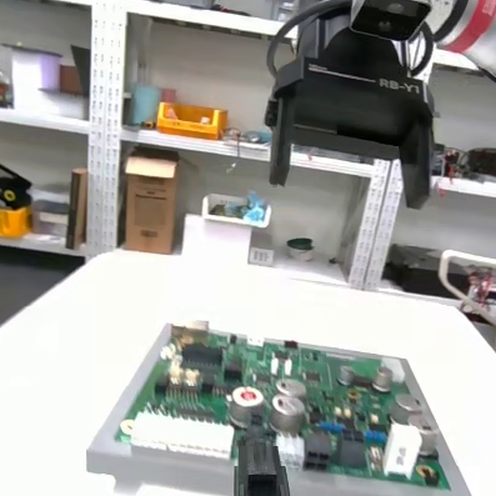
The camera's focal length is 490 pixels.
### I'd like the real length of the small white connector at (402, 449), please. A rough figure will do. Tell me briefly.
Around 28 millimeters long.

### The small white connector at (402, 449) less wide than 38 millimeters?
Yes

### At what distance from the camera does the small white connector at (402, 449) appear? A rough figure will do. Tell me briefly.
Somewhere near 264 millimeters.

